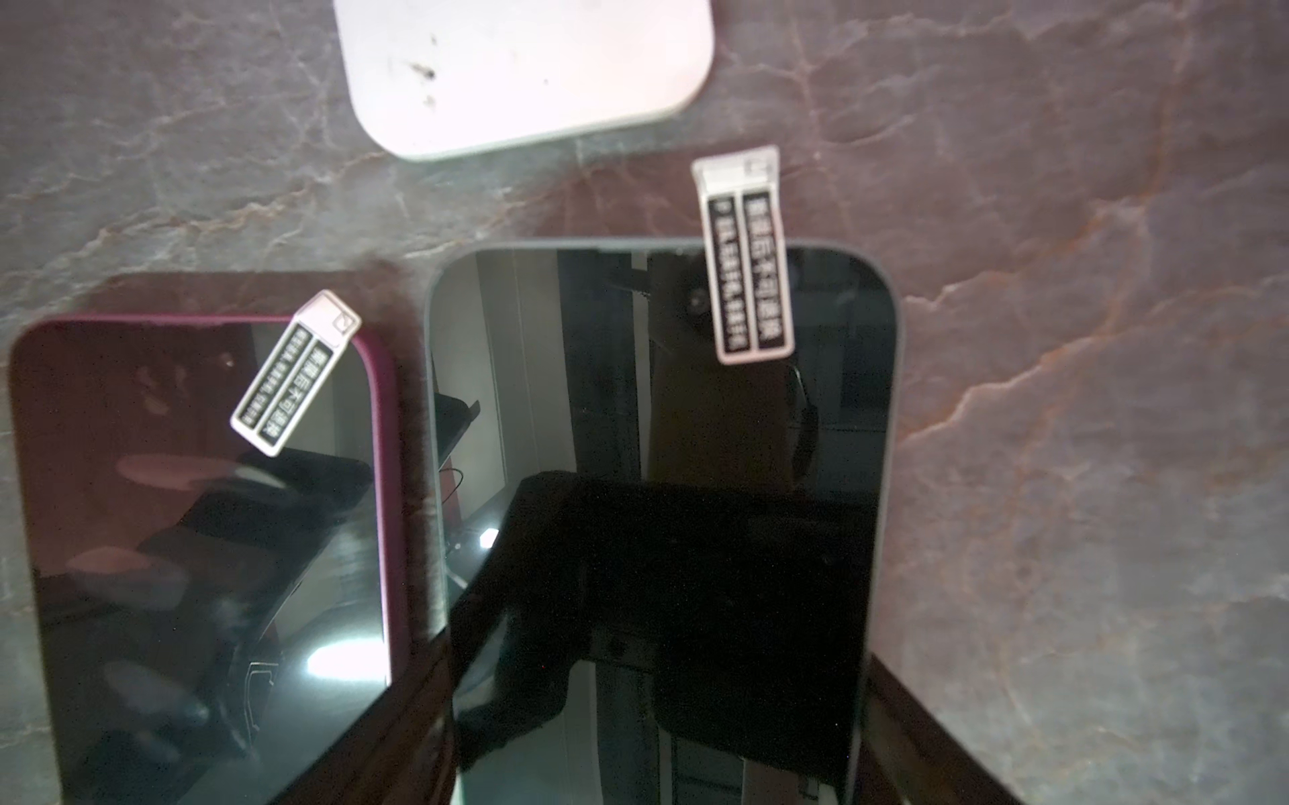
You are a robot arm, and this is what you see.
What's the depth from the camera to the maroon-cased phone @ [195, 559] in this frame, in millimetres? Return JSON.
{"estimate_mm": 88}
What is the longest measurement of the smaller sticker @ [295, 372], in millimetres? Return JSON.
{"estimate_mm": 31}
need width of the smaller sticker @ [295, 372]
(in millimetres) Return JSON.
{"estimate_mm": 11}
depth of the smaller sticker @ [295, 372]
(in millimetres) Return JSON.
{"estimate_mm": 84}
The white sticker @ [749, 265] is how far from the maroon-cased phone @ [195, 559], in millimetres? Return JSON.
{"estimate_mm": 118}
